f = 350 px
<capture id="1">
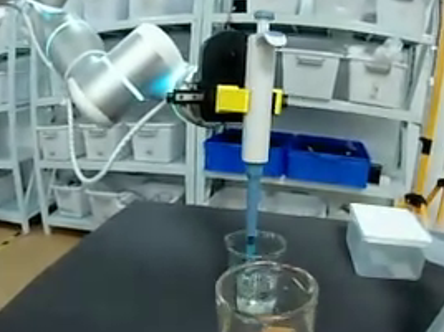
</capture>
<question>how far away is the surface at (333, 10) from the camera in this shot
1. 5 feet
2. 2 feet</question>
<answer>1. 5 feet</answer>
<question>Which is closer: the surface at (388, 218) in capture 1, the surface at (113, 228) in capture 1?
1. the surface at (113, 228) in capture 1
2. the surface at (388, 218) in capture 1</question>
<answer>2. the surface at (388, 218) in capture 1</answer>
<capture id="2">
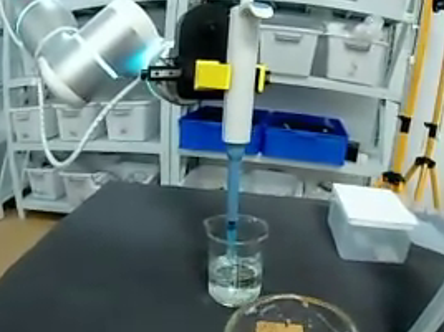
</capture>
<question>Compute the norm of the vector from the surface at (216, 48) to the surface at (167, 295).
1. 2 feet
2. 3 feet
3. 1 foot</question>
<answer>3. 1 foot</answer>
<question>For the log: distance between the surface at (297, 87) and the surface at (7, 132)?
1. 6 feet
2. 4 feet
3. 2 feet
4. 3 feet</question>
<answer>1. 6 feet</answer>
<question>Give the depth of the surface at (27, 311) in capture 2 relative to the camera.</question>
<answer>1 foot</answer>
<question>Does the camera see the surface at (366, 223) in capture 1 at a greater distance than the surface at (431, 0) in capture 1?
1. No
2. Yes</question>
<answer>1. No</answer>
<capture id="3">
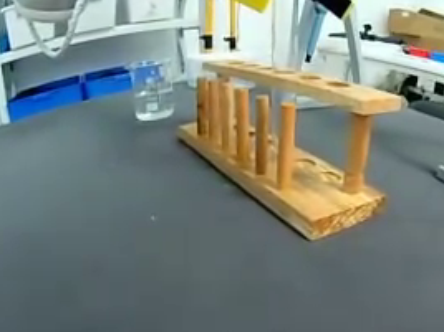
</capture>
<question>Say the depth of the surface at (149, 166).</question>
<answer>1 foot</answer>
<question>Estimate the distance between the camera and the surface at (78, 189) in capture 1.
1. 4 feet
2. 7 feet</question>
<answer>2. 7 feet</answer>
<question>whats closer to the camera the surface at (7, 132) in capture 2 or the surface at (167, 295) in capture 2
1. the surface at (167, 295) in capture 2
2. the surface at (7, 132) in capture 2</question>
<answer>1. the surface at (167, 295) in capture 2</answer>
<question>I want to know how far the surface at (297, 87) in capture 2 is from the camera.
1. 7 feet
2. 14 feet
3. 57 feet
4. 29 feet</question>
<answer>1. 7 feet</answer>
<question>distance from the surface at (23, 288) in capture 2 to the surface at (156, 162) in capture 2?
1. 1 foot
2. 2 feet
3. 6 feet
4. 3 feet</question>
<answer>3. 6 feet</answer>
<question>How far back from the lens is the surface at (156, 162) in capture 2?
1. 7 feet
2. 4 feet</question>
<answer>1. 7 feet</answer>
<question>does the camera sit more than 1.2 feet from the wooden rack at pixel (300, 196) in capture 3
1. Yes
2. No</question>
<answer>2. No</answer>
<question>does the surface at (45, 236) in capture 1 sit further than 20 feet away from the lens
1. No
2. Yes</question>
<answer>1. No</answer>
